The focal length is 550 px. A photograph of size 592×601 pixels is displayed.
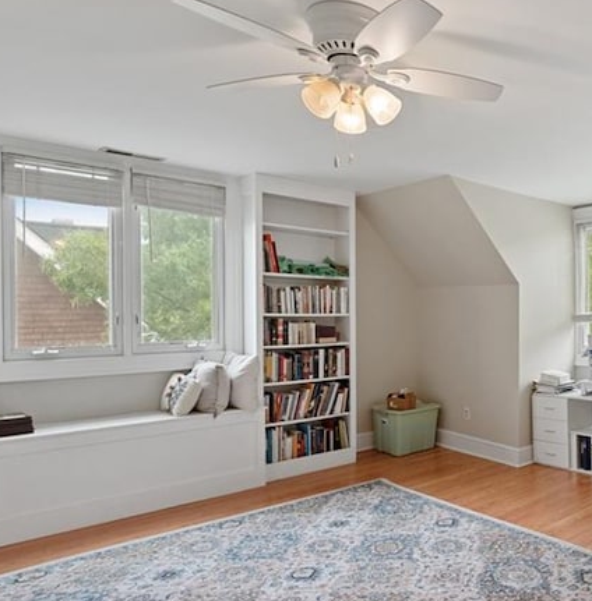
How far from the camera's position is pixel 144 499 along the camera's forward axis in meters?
3.67

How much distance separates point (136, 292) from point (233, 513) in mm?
1682

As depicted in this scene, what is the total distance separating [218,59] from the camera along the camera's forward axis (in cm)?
234

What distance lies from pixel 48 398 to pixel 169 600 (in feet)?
5.67

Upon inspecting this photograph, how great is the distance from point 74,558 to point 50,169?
239cm

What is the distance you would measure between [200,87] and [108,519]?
2.66 m

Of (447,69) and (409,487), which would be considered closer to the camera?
(447,69)

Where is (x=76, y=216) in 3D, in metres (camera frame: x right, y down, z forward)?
(-1.49, -0.57, 3.80)

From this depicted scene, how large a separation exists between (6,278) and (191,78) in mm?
1865

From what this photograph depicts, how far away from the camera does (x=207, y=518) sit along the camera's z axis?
3.56m

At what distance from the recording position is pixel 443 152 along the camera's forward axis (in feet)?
12.1

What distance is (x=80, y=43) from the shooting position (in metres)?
2.25

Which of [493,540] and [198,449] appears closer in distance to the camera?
[493,540]

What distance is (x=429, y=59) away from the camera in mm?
2319

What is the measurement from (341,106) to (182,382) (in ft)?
8.21

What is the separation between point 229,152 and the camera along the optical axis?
12.4 ft

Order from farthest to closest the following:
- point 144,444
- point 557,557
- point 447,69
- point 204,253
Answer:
point 204,253 → point 144,444 → point 557,557 → point 447,69

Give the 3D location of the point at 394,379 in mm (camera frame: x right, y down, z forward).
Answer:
(1005, 810, 5570)

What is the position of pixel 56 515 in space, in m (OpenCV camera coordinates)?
(-1.43, 1.29, 3.36)

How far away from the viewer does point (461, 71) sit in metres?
2.43

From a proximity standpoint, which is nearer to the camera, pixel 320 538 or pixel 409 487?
pixel 320 538

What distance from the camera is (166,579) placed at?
2.74 metres

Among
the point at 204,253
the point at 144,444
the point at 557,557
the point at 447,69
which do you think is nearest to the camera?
the point at 447,69
